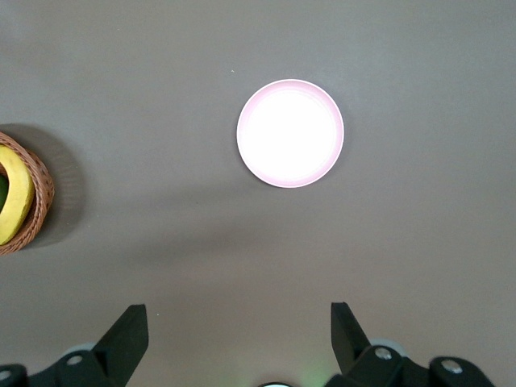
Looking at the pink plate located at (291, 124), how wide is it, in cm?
approx. 19.7cm
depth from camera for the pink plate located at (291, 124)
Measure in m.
approx. 0.583m
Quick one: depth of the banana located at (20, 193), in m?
approx. 0.571m
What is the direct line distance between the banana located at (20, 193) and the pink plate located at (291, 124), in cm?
approx. 51.8cm
